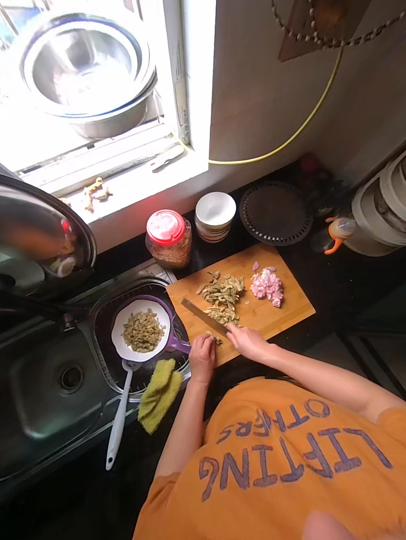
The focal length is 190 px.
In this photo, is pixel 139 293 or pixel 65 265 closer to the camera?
pixel 65 265

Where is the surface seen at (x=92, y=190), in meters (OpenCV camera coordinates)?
(-0.265, -0.191, 0.457)

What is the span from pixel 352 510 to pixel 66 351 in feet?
2.88

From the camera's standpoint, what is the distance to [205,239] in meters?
0.63

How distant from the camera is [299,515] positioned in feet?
0.60

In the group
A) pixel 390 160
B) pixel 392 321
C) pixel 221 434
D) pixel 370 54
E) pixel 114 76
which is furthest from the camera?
pixel 392 321

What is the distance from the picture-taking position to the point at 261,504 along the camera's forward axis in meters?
0.20

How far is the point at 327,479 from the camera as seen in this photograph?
0.20 metres

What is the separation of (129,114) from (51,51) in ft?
0.67

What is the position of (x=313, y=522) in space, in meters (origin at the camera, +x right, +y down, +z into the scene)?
(0.104, 0.238, 0.178)

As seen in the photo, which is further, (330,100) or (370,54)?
(330,100)

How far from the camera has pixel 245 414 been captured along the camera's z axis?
0.33 meters

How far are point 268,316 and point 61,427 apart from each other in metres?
0.81

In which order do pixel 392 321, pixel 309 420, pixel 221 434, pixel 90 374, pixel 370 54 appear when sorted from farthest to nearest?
pixel 392 321 > pixel 90 374 > pixel 370 54 > pixel 221 434 > pixel 309 420

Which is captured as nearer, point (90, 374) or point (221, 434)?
point (221, 434)

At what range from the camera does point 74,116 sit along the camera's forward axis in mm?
493

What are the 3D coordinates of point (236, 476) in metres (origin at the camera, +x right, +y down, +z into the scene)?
(0.041, 0.251, 0.230)

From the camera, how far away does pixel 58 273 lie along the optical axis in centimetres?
48.6

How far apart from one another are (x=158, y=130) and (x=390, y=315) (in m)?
1.40

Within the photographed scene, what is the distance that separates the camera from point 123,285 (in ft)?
2.11

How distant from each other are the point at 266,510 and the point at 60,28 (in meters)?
0.96

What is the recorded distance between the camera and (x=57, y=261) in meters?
0.47

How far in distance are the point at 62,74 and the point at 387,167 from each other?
909 millimetres
